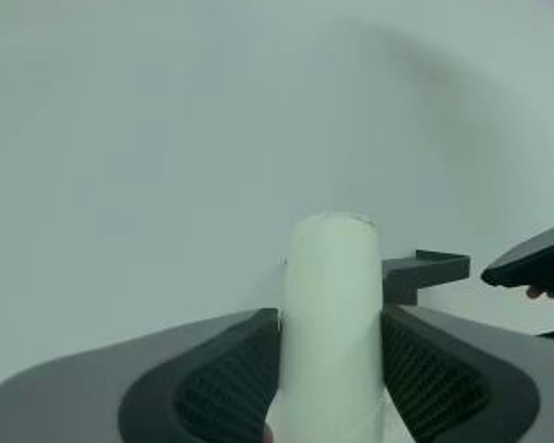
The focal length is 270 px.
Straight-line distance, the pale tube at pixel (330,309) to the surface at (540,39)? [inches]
~38.3 in.
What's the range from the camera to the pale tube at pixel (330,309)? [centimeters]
~10.6 cm.
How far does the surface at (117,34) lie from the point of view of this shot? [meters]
~0.246 m.
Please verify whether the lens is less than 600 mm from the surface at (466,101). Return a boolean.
True
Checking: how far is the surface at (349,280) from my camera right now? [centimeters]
~10.7 cm.
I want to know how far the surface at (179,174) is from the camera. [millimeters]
~265 mm.
